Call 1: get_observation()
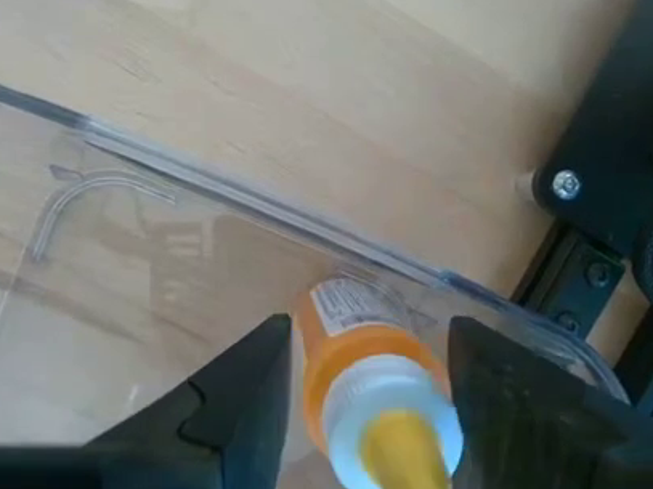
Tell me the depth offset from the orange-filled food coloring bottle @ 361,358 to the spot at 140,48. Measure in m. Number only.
0.071
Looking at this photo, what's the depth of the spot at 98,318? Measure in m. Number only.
0.191
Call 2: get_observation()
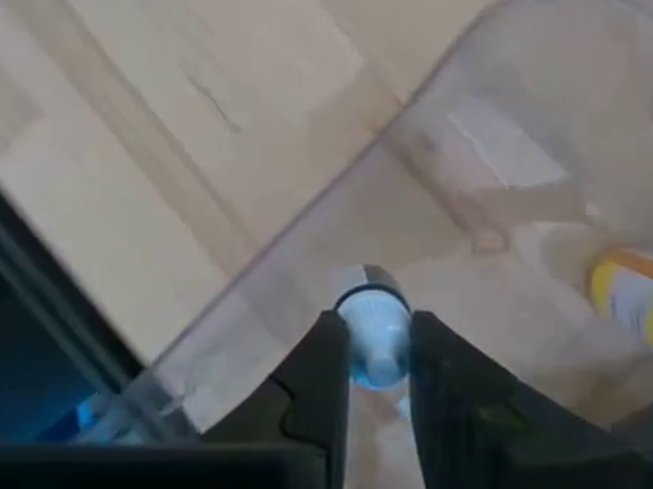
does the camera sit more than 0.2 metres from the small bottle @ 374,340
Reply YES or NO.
NO
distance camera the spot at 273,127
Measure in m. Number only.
0.248
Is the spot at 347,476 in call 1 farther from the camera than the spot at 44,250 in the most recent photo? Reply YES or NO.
NO
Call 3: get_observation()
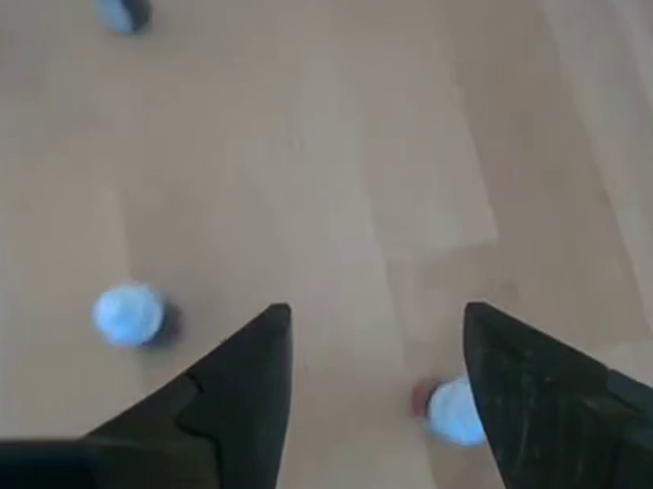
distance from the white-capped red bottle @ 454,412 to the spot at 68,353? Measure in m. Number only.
0.134
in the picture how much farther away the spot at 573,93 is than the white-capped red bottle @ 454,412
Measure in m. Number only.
0.070
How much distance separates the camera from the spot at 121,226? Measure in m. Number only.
0.196
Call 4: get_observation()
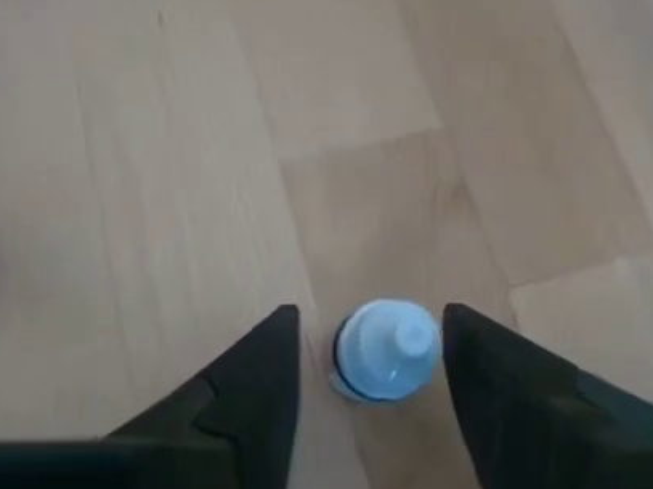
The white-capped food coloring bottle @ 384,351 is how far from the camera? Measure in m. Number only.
0.089
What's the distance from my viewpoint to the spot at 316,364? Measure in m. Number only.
0.126
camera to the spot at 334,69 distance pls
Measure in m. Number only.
0.148
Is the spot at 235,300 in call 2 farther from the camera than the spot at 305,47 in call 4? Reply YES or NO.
YES
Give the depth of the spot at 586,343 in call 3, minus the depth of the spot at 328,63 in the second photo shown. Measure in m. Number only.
-0.042
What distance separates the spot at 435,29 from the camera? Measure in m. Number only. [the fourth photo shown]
0.154
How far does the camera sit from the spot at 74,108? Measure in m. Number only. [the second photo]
0.260
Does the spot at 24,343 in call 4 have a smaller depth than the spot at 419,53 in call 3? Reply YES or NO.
YES
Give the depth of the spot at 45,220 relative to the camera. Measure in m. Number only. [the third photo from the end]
0.273
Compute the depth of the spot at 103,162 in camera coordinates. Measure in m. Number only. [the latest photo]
0.135
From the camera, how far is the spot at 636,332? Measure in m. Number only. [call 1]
0.206
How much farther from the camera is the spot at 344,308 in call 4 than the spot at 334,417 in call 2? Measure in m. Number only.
0.068
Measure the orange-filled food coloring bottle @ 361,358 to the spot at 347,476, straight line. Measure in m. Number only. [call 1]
0.024
